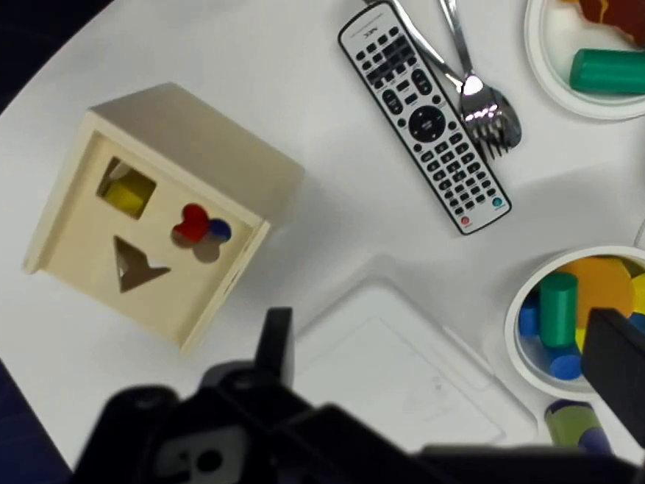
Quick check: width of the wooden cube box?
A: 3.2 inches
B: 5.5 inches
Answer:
B
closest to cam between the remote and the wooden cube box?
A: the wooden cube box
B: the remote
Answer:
A
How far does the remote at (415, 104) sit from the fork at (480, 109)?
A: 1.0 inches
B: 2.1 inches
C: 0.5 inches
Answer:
B
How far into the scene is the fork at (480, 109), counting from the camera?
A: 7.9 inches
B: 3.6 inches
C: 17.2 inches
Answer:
C
